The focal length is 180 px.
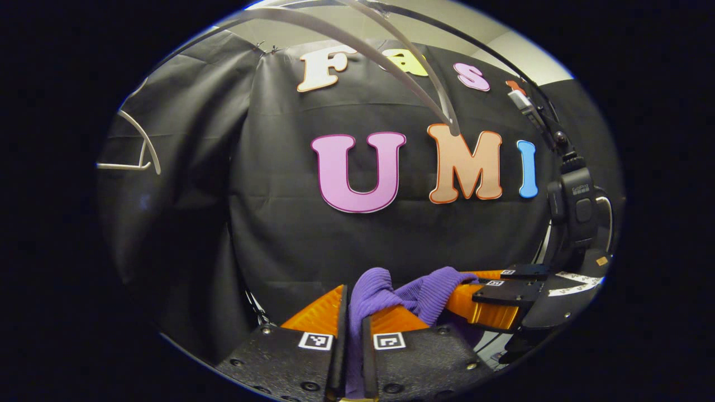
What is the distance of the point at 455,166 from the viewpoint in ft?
1.721

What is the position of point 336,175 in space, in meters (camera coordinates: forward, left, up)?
(0.579, 0.067, 0.109)

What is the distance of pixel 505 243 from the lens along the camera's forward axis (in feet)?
1.740

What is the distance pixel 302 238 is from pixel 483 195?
679mm

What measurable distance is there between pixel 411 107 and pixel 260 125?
0.555 meters

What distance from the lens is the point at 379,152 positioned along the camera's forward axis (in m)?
0.557

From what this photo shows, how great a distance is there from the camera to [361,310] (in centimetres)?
9.6

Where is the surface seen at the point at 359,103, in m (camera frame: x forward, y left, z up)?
(0.534, -0.009, 0.405)

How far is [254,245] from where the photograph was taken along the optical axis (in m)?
0.555

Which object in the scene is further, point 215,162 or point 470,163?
point 470,163

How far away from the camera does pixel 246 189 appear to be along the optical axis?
1.798ft

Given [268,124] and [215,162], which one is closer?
[215,162]

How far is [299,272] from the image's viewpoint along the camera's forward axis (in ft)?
1.868

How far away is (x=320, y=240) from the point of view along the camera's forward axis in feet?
1.923

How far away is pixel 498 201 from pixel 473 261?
286 mm

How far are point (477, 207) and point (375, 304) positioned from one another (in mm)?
625

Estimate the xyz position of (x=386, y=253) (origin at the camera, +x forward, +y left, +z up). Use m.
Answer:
(0.590, -0.102, -0.193)

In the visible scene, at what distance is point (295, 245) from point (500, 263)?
0.822 metres

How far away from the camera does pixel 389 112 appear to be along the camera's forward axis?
53.0 centimetres

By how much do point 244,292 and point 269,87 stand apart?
3.140ft
